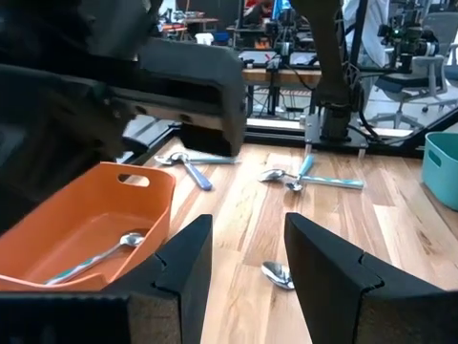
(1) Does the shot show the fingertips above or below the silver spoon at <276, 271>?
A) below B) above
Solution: B
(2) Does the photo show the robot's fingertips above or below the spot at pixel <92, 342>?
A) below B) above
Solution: B
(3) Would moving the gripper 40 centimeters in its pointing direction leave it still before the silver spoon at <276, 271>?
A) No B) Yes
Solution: A
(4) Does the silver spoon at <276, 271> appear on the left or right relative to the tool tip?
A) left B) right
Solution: B
